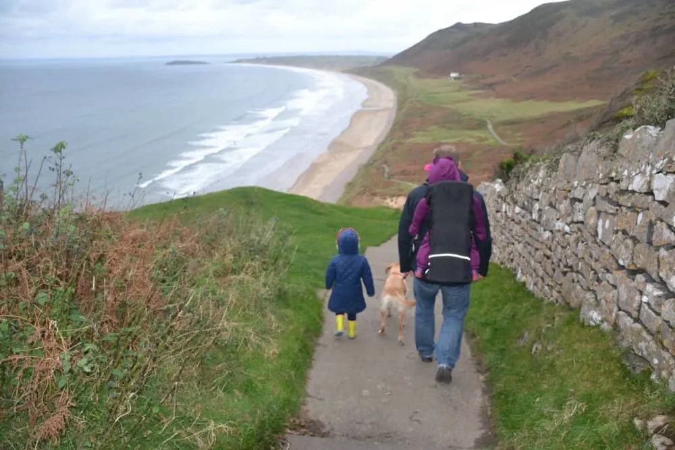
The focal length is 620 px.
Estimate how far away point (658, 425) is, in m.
3.438
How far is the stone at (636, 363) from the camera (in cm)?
409.8
